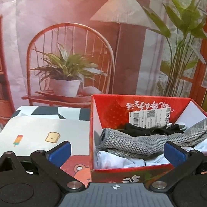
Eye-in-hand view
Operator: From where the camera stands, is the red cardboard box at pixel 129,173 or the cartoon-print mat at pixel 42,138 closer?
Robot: The red cardboard box.
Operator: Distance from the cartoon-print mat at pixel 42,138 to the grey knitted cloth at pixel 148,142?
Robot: The distance is about 305mm.
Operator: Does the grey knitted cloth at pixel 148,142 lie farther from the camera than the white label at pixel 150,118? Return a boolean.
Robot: false
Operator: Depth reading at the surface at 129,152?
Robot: Roughly 247mm.
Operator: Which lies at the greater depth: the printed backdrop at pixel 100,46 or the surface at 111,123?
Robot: The printed backdrop at pixel 100,46 is the farther one.
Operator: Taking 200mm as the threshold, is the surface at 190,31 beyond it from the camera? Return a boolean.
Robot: true
